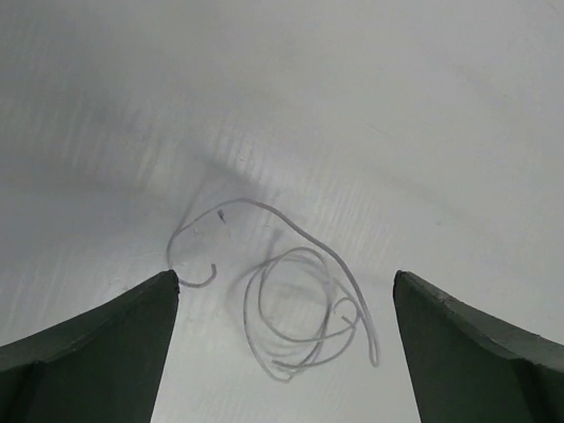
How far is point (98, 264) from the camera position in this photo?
16.6 centimetres

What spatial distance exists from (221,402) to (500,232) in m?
0.20

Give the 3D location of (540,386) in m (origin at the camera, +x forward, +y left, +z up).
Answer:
(0.061, -0.039, -0.027)

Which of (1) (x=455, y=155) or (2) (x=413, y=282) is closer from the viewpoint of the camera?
(2) (x=413, y=282)

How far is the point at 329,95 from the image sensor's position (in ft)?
0.63

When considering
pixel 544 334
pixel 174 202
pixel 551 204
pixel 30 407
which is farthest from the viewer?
pixel 544 334

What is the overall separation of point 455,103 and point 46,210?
20.4 cm

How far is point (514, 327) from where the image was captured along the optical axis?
0.291 feet

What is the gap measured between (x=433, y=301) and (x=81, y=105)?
13.5 centimetres

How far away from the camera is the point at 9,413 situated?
6.0cm

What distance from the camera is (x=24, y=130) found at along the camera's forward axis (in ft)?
0.48

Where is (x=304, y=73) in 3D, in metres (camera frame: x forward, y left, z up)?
(0.185, -0.010, 0.060)

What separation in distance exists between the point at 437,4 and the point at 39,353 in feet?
0.72

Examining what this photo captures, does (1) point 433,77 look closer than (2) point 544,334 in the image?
Yes

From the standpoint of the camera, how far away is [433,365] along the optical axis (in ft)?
0.35

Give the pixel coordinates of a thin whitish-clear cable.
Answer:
[297,316]

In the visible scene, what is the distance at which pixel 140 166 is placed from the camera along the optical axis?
0.17 metres

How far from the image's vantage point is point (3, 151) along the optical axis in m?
0.14
